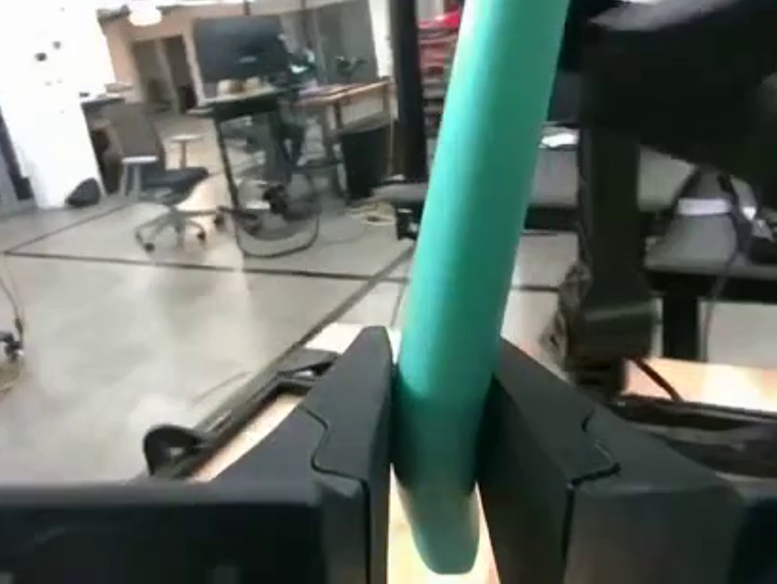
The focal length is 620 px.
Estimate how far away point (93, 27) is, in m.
5.419
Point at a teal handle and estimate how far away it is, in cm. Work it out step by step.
Location: (429, 473)
Opposite edges: (421, 222), (518, 239)
Size in pixels = sqrt((518 - 421)^2 + (239 - 222)^2) = 98 px
Physical size: about 1.2 cm
Distance = focal length * physical size / size in pixels = 620 * 1.2 / 98 = 7.6 cm
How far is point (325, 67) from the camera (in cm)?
498.2
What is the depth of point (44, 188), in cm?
554.4
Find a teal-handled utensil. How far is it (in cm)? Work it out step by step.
Location: (472, 207)
Opposite edges: (422, 223), (517, 239)
Size in pixels = sqrt((517 - 422)^2 + (239 - 223)^2) = 96 px
Physical size: about 1.2 cm
Distance = focal length * physical size / size in pixels = 620 * 1.2 / 96 = 7.8 cm
